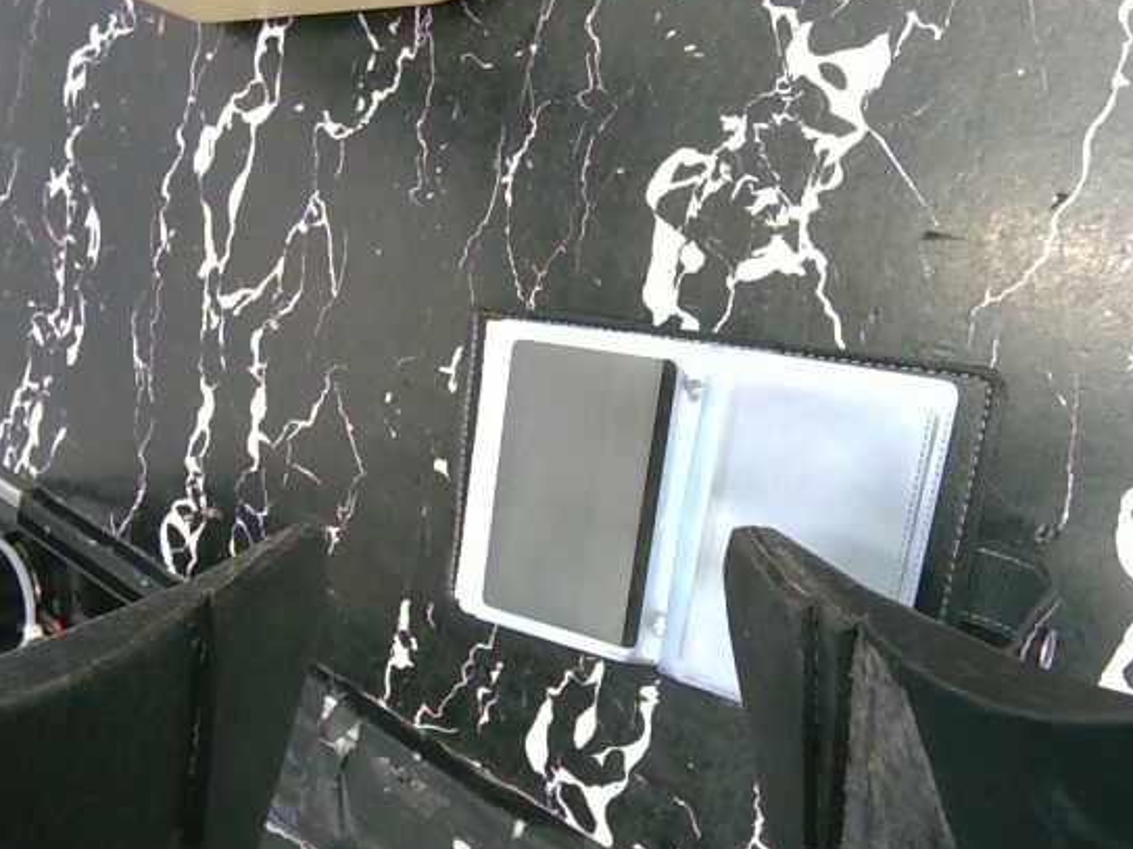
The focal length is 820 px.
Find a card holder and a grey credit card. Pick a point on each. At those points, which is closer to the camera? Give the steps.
Card holder: pixel (818, 487), depth ≈ 21.5 cm
Grey credit card: pixel (564, 487), depth ≈ 24.9 cm
Comparison: 21.5 < 24.9
Closer: card holder
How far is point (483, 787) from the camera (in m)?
0.291
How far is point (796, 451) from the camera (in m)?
0.218
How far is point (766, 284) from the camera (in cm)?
22.7
